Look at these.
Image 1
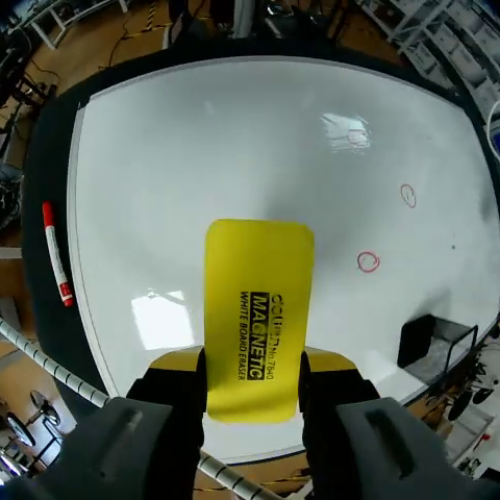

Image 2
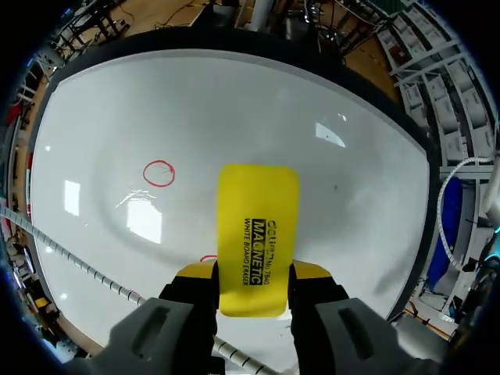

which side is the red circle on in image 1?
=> right
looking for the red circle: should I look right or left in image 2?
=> left
